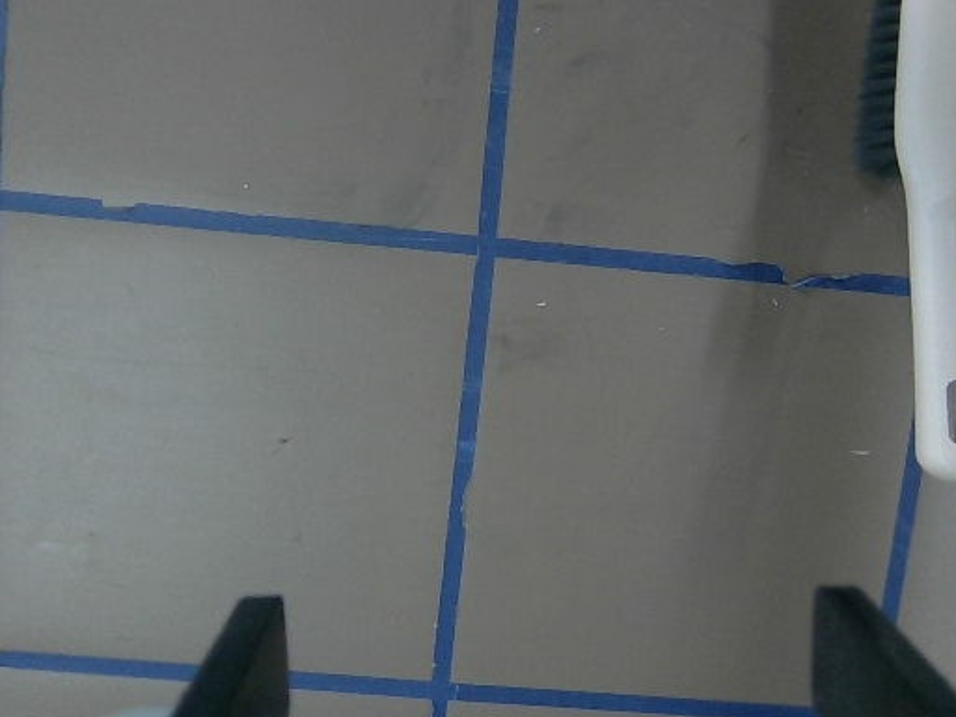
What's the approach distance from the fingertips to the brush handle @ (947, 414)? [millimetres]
208 millimetres

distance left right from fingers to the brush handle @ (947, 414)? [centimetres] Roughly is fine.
Right: 19 centimetres

